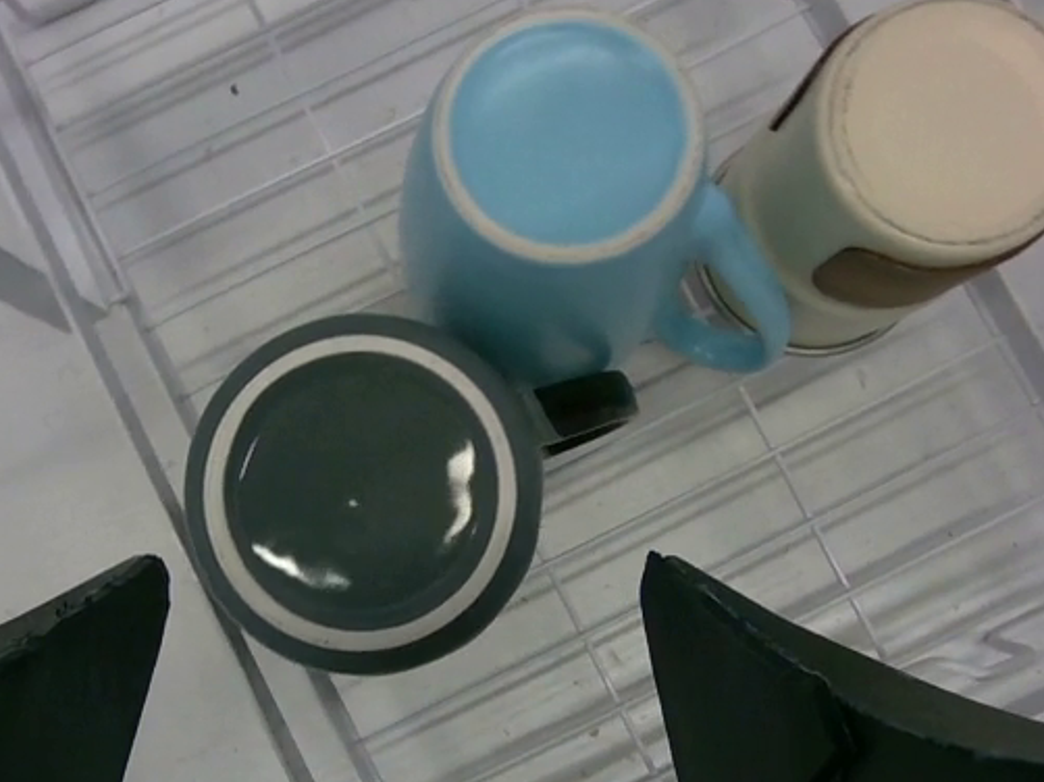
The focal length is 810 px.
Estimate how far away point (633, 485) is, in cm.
31.3
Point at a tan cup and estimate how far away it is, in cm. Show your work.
Location: (924, 154)
Edges: (837, 41), (974, 274)
Span in pixels = sqrt((974 - 837)**2 + (274 - 41)**2) = 270 px
Physical span ~ 6.4 cm
Distance from the camera = focal length * physical span / span in pixels = 810 * 6.4 / 270 = 19.2 cm
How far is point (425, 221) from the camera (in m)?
0.19
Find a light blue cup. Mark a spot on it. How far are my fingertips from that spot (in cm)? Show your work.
Where the fingertips would meet: at (396, 608), depth ~ 14.8 cm
Light blue cup: at (560, 202), depth ~ 16.8 cm
Forward = object depth - fingertip depth = 16.8 - 14.8 = 2.0 cm
Right of the fingertips ~ 3.3 cm
Down from the fingertips ~ -8.1 cm
Straight-line distance = sqrt(forward**2 + right**2 + down**2) = sqrt(2.0**2 + 3.3**2 + (-8.1)**2) = 9.0 cm
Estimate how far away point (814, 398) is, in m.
0.31
